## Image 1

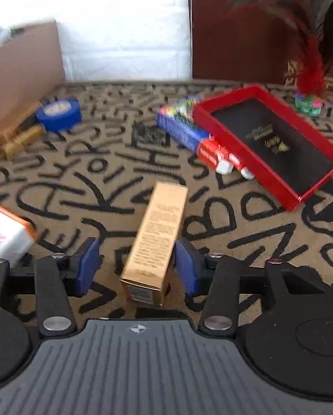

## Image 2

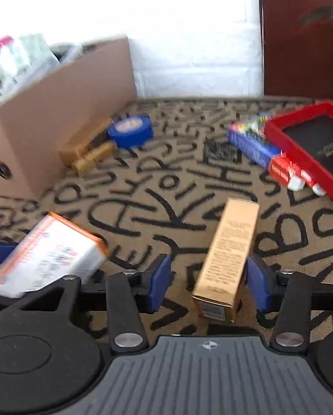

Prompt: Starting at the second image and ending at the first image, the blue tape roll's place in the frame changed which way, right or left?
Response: Left.

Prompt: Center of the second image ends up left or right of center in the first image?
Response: Left.

